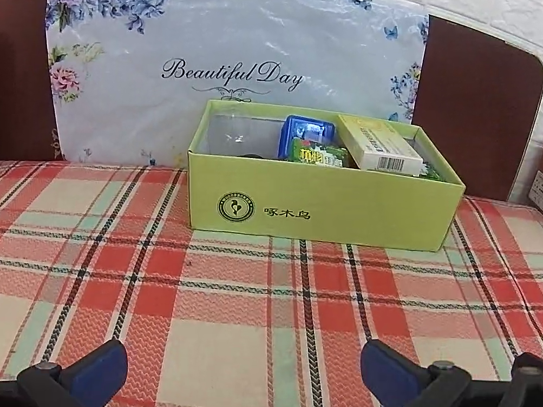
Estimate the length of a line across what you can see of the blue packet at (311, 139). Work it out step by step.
Real span: about 6.0 cm
Edge pixels: (280, 135), (331, 143)
Span in pixels = sqrt((331 - 280)^2 + (143 - 135)^2) = 52 px
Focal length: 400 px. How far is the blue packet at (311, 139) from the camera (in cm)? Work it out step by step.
Depth = focal length * real span / span in pixels = 400 * 6.0 / 52 = 46.2 cm
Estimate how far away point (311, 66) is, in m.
0.451
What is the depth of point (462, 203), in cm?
49.7
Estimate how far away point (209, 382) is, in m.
0.276
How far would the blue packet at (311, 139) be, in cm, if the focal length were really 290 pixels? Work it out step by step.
Depth = focal length * real span / span in pixels = 290 * 6.0 / 52 = 33.5 cm
